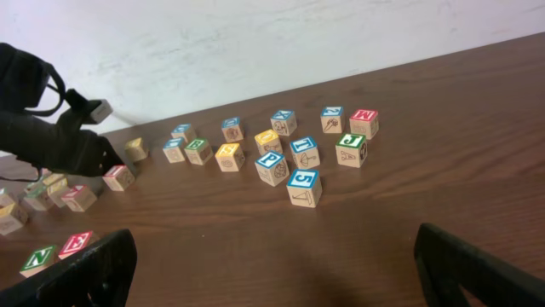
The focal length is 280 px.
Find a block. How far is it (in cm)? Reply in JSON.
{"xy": [303, 183], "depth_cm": 30.3}
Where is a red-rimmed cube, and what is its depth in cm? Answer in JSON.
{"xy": [80, 240], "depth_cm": 32.1}
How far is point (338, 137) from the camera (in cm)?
41.0
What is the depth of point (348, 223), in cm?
28.4
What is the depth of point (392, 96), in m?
0.47
